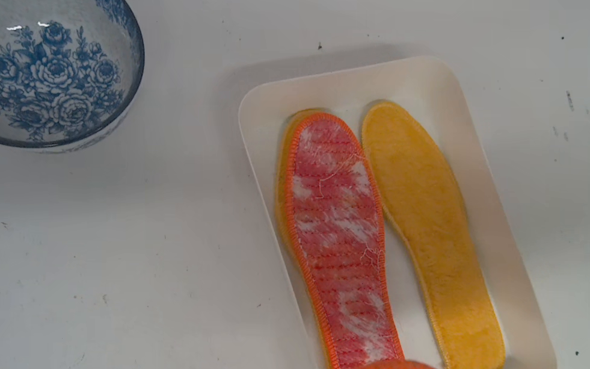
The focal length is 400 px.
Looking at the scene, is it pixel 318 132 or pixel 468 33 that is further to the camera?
pixel 468 33

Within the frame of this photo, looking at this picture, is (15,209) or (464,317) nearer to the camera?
(15,209)

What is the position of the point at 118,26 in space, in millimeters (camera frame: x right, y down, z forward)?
(-123, -100, 308)

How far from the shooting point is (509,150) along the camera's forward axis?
0.405 metres

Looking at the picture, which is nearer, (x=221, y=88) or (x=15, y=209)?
(x=15, y=209)

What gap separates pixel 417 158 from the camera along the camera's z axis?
0.364 meters

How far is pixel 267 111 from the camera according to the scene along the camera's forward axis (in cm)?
33.8

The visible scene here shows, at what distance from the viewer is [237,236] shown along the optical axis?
31.6cm

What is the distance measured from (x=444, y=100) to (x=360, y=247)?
15.7 cm

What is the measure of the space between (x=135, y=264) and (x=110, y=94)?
0.384ft

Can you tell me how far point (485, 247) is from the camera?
1.140 ft

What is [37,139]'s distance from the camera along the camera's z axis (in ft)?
0.934

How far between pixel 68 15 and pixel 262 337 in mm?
258

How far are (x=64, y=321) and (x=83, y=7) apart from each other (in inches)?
8.11

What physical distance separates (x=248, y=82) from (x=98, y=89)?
0.379 ft

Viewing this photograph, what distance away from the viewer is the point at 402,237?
33.3 centimetres

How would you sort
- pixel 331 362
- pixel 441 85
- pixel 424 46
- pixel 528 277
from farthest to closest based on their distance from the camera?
pixel 424 46, pixel 441 85, pixel 528 277, pixel 331 362

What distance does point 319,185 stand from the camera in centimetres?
32.1

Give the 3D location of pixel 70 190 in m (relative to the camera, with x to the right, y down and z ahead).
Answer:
(-0.161, 0.007, 0.300)

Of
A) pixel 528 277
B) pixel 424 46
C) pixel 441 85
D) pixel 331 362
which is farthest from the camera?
pixel 424 46

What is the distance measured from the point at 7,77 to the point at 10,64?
1.0cm

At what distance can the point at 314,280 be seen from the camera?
297mm

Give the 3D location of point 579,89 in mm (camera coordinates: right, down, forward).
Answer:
(312, -94, 454)
